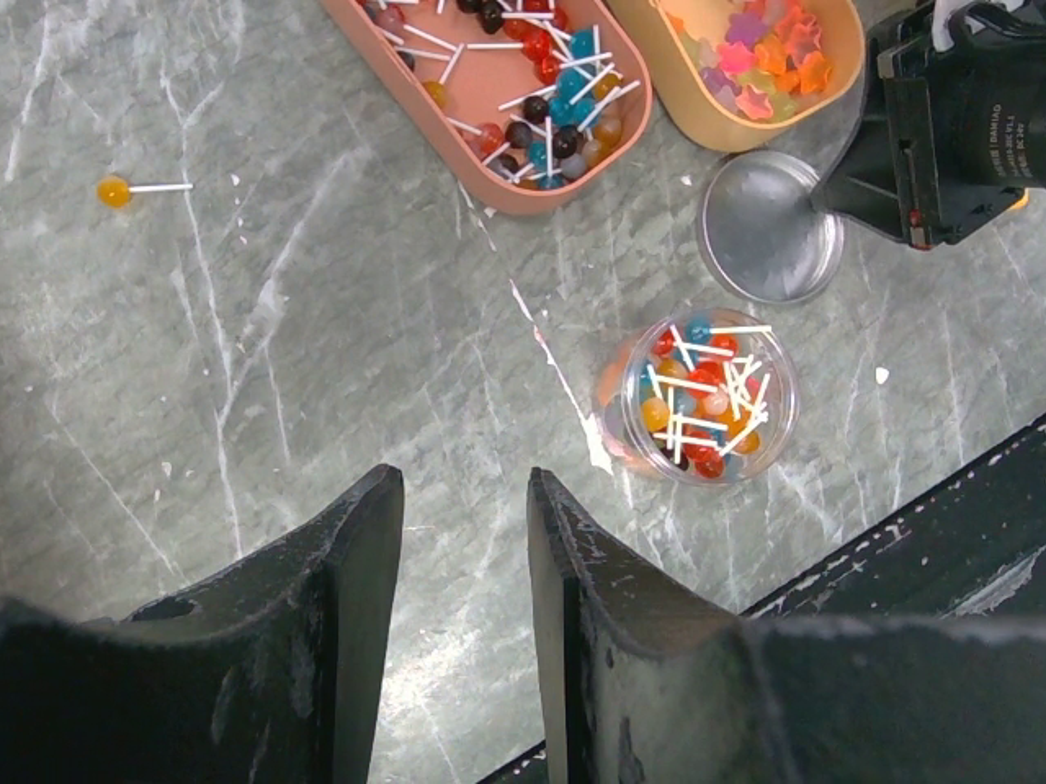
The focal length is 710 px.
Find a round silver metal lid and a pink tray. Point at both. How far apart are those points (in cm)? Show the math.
Round silver metal lid: pixel (770, 240), depth ≈ 39.6 cm
Pink tray: pixel (486, 85), depth ≈ 36.5 cm
Difference in the image plane ≈ 17.6 cm
Depth difference = 39.6 - 36.5 = 3.1 cm
Total distance = sqrt(difference in the image plane^2 + depth difference^2) = sqrt(17.6^2 + 3.1^2) = 17.9 cm
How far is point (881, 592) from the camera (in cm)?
39.7
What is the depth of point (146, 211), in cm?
33.8
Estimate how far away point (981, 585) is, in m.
0.408
